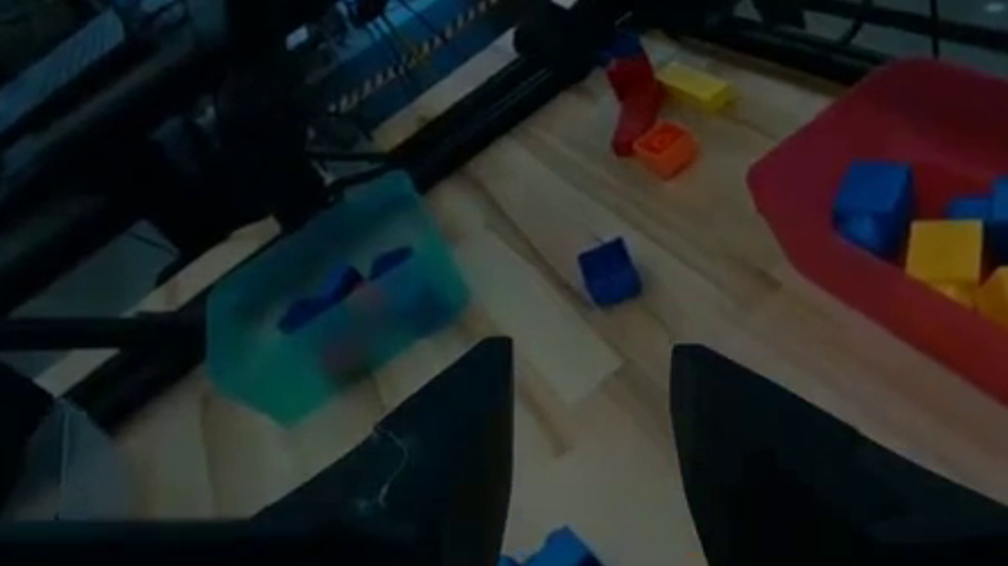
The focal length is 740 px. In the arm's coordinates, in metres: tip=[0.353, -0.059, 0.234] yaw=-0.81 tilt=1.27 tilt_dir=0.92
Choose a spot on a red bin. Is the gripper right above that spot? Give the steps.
Red bin: at (979, 273)
Going straight down, the gripper lands: below the picture
Error right in the picture ≈ 0.107 m
Error up in the picture ≈ 0.175 m
Picture right, in the arm's axes = (cos(yaw), sin(yaw)) = (cos(-0.81), sin(-0.81)) = (0.689, -0.724)
Picture up, in the arm's axes = (-sin(yaw), cos(yaw)) = (0.724, 0.689)
Move = error right × picture right + error up × picture up = 0.107 × (0.689, -0.724) + 0.175 × (0.724, 0.689) = (0.200, 0.043) m
Goal = tip + move = (0.353, -0.059) + (0.200, 0.043) = (0.553, -0.016) m
Length of the move = √(0.200² + 0.043²) = 0.205 m
Lined up (within 0.02 m)? 0.205 ≥ 0.02, so no
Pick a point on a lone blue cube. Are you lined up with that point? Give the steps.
Lone blue cube: at (606, 273)
Going straight down, the gripper lands: below the picture
Error right in the picture ≈ -0.073 m
Error up in the picture ≈ 0.268 m
Picture right, in the arm's axes = (cos(yaw), sin(yaw)) = (cos(-0.81), sin(-0.81)) = (0.689, -0.724)
Picture up, in the arm's axes = (-sin(yaw), cos(yaw)) = (0.724, 0.689)
Move = error right × picture right + error up × picture up = -0.073 × (0.689, -0.724) + 0.268 × (0.724, 0.689) = (0.144, 0.238) m
Goal = tip + move = (0.353, -0.059) + (0.144, 0.238) = (0.497, 0.179) m
Length of the move = √(0.144² + 0.238²) = 0.278 m
Lined up (within 0.02 m)? 0.278 ≥ 0.02, so no
